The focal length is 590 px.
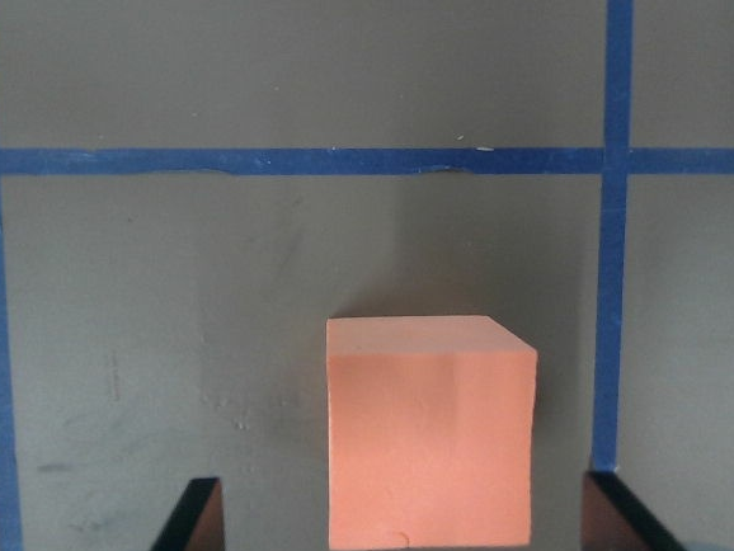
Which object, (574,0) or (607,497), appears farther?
(574,0)

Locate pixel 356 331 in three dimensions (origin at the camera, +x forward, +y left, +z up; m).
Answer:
(0.201, 0.004, -0.019)

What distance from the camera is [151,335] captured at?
222 millimetres

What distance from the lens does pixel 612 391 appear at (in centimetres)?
23.2

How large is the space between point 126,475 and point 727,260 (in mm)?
247

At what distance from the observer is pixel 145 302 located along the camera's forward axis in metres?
0.221

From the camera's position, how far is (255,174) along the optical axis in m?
0.217

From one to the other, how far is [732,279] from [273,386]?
181 mm

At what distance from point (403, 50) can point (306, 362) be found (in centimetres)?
12.1

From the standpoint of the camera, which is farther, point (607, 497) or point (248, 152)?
point (248, 152)

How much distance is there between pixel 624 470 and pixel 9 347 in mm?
244

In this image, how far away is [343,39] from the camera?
0.213 meters

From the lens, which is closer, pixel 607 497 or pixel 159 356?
pixel 607 497

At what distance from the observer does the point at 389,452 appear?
0.563 ft

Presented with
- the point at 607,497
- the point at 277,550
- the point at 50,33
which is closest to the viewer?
the point at 607,497

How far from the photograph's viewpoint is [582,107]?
218mm

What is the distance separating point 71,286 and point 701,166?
0.241 metres

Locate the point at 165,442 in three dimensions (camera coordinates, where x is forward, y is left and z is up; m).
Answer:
(0.228, 0.078, -0.065)

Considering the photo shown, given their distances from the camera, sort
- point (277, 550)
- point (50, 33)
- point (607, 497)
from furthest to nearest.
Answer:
point (277, 550)
point (50, 33)
point (607, 497)

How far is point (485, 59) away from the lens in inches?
8.47

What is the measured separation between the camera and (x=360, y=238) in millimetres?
221

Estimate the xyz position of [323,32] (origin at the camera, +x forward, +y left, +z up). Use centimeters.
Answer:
(21.2, 1.6, 8.8)

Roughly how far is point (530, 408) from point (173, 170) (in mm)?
148
